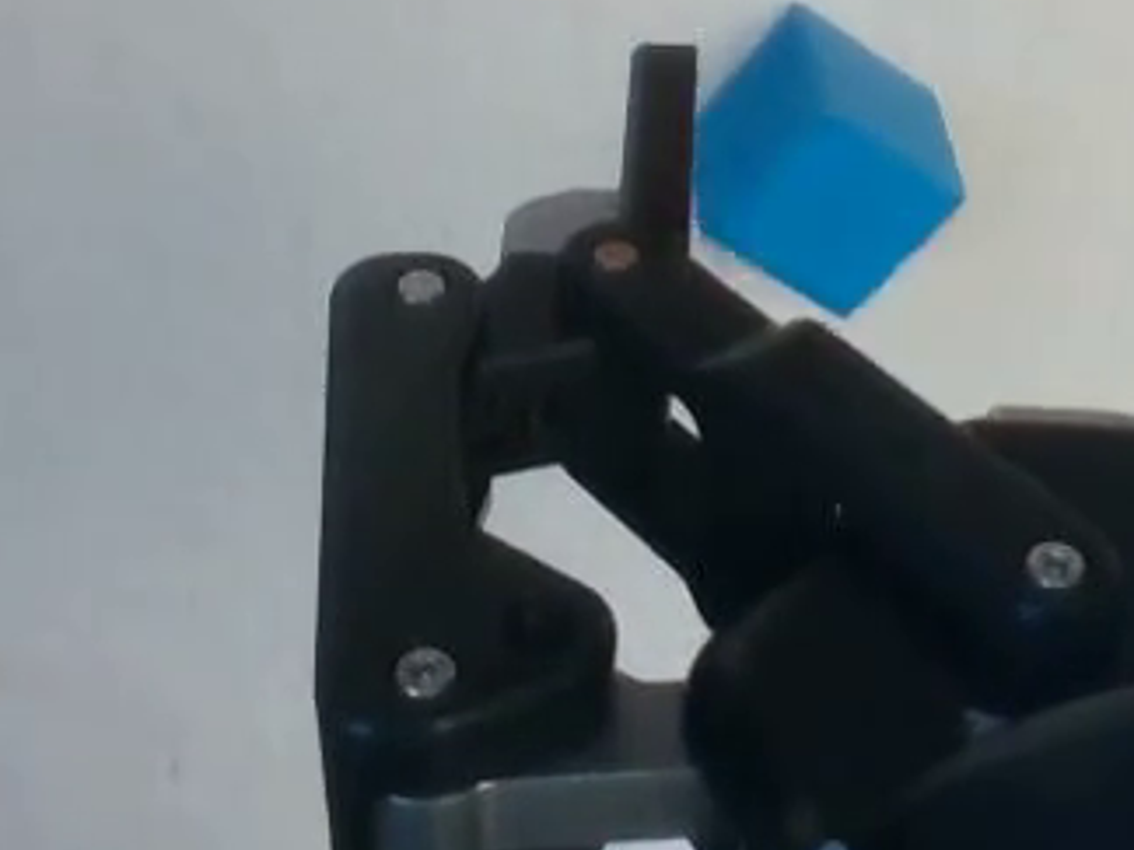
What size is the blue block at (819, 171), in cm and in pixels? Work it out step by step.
True span ≈ 6.6 cm
Edges: (758, 264), (892, 64)
Span in pixels = √((892 - 758)² + (264 - 64)²) = 241 px
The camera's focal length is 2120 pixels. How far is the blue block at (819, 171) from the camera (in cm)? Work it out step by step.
Distance from the camera = focal length × true span / span in pixels = 2120 × 6.6 / 241 = 58.1 cm
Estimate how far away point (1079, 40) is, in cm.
57.0
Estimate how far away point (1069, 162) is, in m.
0.596
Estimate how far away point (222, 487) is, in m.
0.649
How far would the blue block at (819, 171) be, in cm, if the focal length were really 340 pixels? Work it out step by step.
Distance from the camera = focal length × true span / span in pixels = 340 × 6.6 / 241 = 9.3 cm
